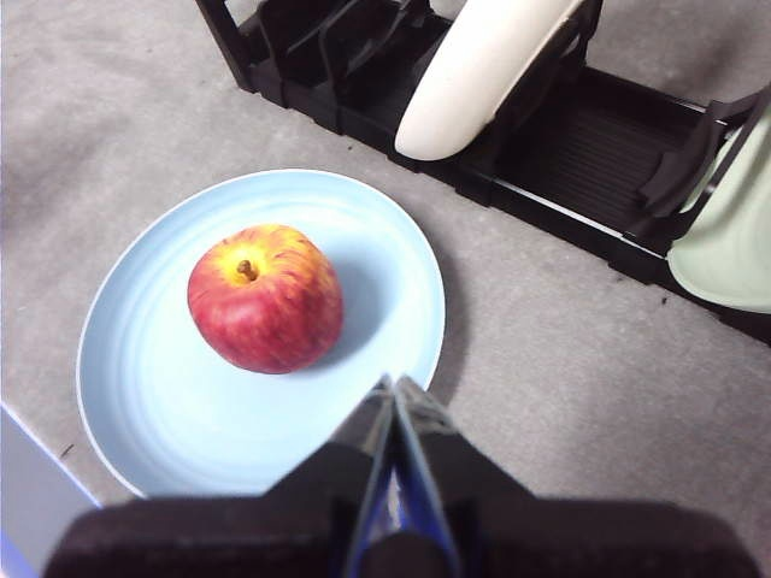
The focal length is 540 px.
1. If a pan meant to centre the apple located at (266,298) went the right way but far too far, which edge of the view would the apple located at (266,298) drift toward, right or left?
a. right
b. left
a
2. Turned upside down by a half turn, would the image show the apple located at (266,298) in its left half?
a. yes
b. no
b
